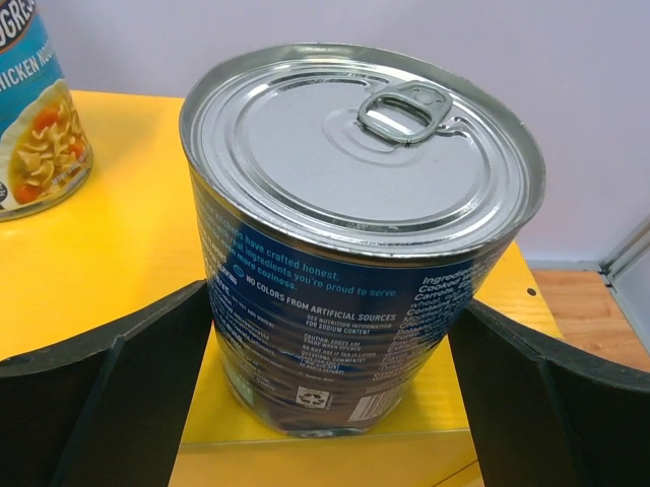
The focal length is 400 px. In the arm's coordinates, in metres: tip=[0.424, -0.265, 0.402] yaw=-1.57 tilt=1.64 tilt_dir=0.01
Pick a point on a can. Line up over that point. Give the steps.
Can: at (364, 183)
Where the gripper would land: (329, 296)
Offset right in the image ≈ -0.002 m
Offset up in the image ≈ -0.024 m, ignoring height (the point only appears above the landing spot because of the viewpoint)
Image right, in the arm's axes = (cos(yaw), sin(yaw)) = (cos(-1.57), sin(-1.57)) = (0.001, -1.000)
Image up, in the arm's axes = (-sin(yaw), cos(yaw)) = (1.000, 0.001)
Move = offset right × image right + offset up × image up = -0.002 × (0.001, -1.000) + (-0.024) × (1.000, 0.001) = (-0.024, 0.002) m
New position = tip + move = (0.424, -0.265) + (-0.024, 0.002) = (0.400, -0.263) m
Distance to move = √((-0.024)² + 0.002²) = 0.024 m
Lined up before moving (within 0.02 m)? 0.024 ≥ 0.02, so no
